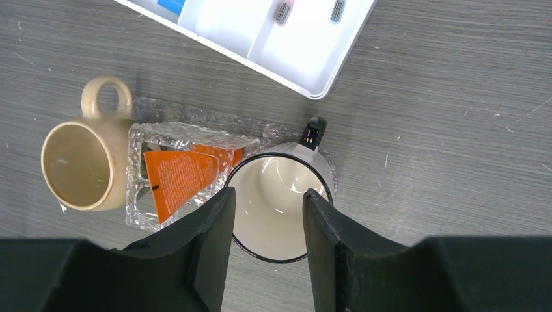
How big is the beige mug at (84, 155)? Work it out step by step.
Actual size ~ 12.5 cm
Edge pixels: (79, 209), (93, 79)
Apparent size = sqrt((93 - 79)**2 + (209 - 79)**2) = 131 px
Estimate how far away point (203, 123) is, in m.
0.33
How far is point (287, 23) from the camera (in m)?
0.28
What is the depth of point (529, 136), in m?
0.26
